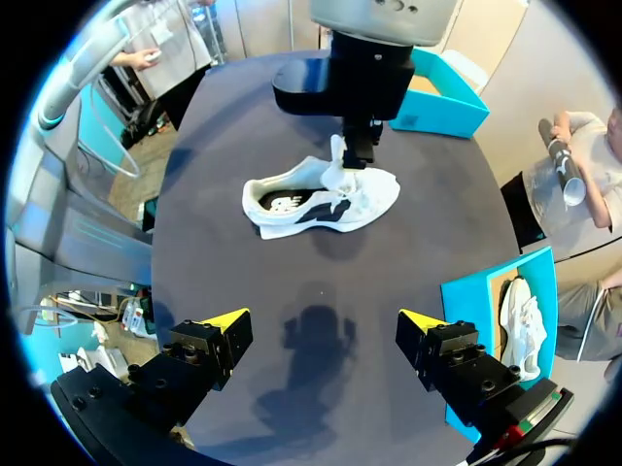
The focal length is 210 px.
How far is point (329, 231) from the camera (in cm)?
39.3
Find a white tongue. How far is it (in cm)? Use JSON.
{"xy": [335, 179], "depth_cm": 31.7}
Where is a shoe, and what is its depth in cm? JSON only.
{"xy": [318, 193], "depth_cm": 29.9}
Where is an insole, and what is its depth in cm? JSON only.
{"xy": [284, 201], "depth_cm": 35.9}
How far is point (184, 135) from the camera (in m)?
0.461
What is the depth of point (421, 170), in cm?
44.2
